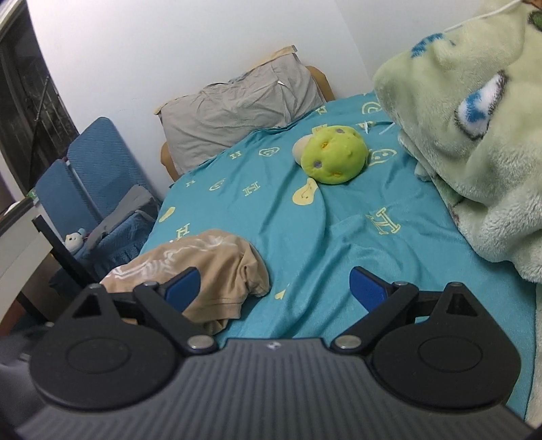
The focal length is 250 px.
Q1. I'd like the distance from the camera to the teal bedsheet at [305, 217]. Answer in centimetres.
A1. 41.2 cm

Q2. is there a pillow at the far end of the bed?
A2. yes, there is

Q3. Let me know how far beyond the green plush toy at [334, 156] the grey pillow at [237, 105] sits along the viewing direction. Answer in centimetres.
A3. 49.6 cm

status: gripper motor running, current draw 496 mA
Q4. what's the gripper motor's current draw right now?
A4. the gripper motor is drawing 496 mA.

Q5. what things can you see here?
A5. a bed with a teal sheet, a grey pillow, a round green item, a brown cloth, a pale fleece blanket, blue seats and black gripper fingers

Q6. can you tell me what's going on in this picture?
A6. a black gripper is held over a bed with a patterned teal sheet, with a brown cloth, a round green item and a pale fleece blanket on it and a grey pillow at the far end.

